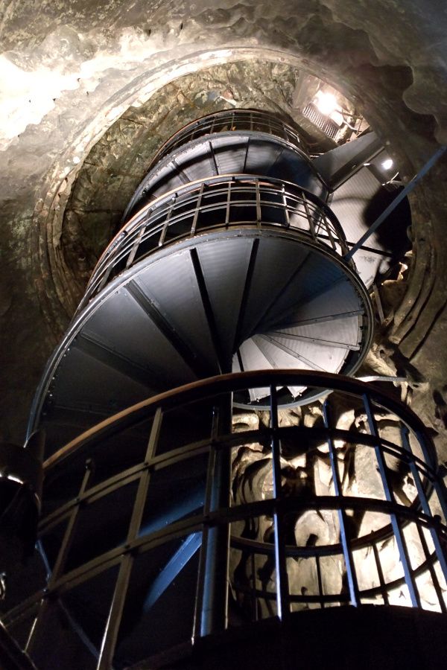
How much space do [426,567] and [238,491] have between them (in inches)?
175

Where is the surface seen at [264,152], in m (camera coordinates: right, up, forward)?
(0.69, 3.11, 8.15)

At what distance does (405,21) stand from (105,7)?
3190mm

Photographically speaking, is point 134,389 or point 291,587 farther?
point 291,587

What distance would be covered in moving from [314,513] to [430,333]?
3338 millimetres

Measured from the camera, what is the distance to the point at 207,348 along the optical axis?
5.71 m

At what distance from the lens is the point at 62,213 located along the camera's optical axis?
8211 millimetres

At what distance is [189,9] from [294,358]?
15.5ft

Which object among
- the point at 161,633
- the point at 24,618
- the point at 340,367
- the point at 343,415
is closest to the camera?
the point at 24,618

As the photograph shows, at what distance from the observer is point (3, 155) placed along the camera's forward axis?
6.19 meters

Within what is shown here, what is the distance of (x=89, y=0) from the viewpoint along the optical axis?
16.9 ft

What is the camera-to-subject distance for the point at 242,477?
328 inches

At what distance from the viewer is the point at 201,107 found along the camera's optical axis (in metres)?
11.0

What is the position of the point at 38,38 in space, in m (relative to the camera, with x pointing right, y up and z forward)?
(-1.97, 3.17, 5.12)

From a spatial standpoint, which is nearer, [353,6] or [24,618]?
[24,618]

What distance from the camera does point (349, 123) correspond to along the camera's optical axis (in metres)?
12.7

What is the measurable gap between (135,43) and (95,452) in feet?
16.2

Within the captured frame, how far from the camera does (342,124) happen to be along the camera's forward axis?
12742 mm

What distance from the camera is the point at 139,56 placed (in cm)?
618

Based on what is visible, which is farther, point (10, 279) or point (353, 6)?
point (10, 279)

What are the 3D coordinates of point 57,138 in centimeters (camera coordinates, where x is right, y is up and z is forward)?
(-236, 279, 683)

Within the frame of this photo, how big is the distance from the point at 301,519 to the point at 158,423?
15.6ft

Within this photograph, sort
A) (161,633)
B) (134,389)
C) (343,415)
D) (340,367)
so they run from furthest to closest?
(343,415)
(340,367)
(134,389)
(161,633)
